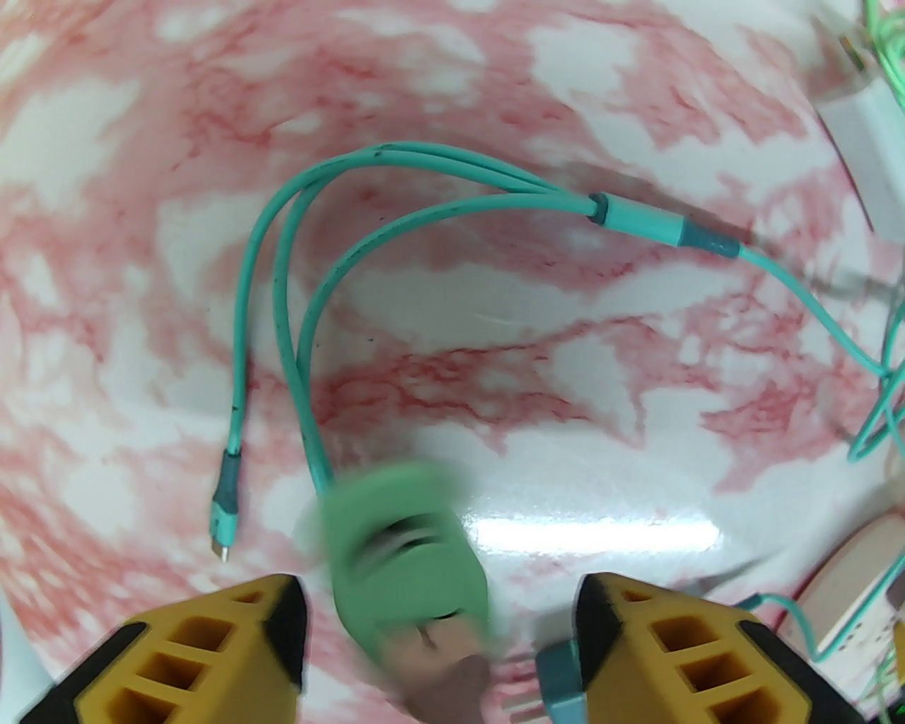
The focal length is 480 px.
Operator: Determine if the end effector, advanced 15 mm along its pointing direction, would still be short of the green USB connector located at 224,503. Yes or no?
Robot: Yes
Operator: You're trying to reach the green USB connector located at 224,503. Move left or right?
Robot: Left for the green USB connector located at 224,503.
